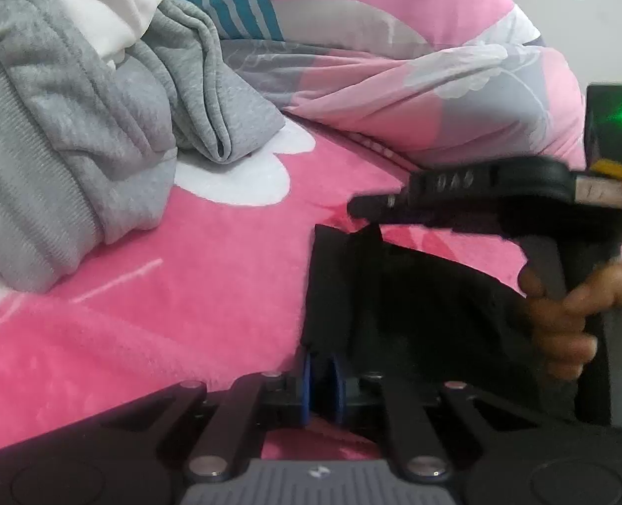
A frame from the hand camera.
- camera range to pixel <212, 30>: 219 mm
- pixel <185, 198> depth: 208 mm
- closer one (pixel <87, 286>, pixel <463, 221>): Pixel <87, 286>
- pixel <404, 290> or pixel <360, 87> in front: Pixel <404, 290>
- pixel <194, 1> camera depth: 317 mm
